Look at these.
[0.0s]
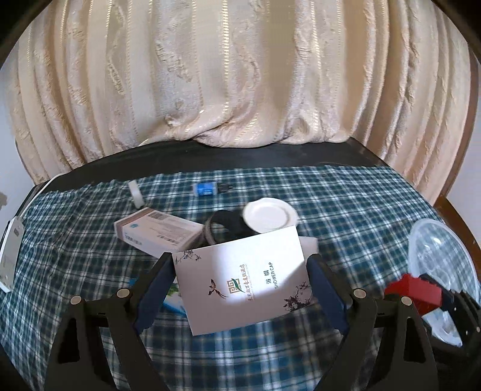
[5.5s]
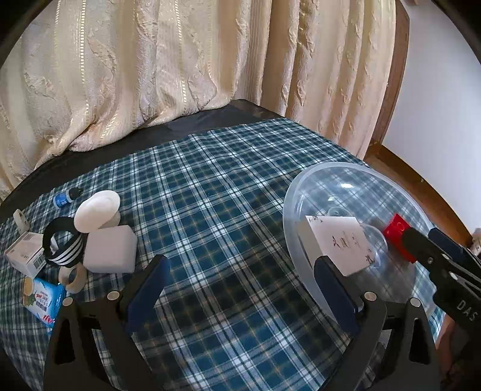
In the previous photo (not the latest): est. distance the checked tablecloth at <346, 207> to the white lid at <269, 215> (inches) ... 5.4
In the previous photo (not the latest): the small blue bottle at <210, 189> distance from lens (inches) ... 10.7
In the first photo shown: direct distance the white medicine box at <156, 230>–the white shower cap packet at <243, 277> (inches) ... 5.1
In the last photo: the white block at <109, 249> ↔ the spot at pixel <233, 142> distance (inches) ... 9.9
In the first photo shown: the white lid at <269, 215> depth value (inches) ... 8.9
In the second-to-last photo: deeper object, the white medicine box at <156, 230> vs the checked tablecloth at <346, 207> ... checked tablecloth
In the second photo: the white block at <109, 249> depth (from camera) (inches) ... 5.1
